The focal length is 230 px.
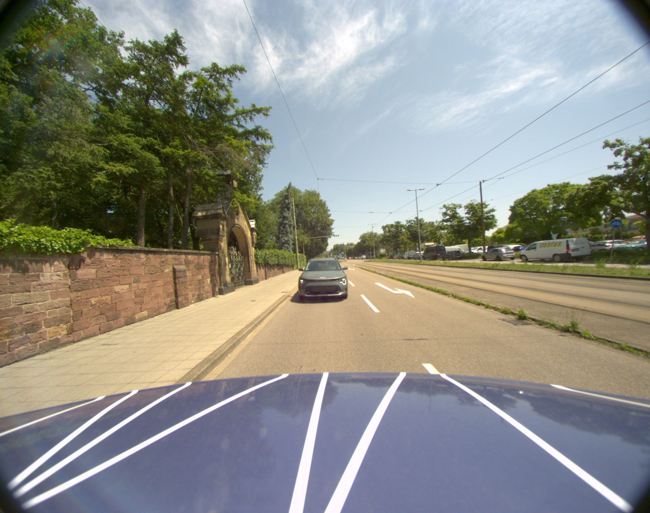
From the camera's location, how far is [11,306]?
360cm

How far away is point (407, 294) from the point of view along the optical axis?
9.79 meters

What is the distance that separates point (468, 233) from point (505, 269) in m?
22.5

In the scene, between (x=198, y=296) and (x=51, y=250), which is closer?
(x=51, y=250)

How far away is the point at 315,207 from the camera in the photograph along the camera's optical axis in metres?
50.2

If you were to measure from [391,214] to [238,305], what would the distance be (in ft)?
58.1

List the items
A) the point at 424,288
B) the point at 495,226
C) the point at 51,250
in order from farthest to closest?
the point at 495,226
the point at 424,288
the point at 51,250

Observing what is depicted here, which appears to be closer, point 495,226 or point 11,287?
point 11,287

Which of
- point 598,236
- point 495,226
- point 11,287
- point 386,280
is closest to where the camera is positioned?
point 11,287

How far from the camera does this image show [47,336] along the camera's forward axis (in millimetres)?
4010

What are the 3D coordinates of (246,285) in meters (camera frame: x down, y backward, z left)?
(1.65, -14.09, 4.94)

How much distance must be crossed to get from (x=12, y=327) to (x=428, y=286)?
42.3 feet

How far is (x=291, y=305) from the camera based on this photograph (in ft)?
27.3

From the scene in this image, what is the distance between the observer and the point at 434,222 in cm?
4586

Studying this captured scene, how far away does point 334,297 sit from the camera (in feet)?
25.0

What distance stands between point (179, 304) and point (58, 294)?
324 cm

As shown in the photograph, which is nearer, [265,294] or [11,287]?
[11,287]

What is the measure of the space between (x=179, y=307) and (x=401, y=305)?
23.9 feet

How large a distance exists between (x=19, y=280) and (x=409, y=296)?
1031 cm

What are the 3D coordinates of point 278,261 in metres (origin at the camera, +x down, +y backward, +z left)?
(0.25, -21.31, 4.44)

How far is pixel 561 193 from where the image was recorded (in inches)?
1759

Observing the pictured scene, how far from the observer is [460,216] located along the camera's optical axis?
37.5 metres

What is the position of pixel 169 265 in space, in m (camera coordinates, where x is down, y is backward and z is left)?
(0.19, -7.19, 4.93)
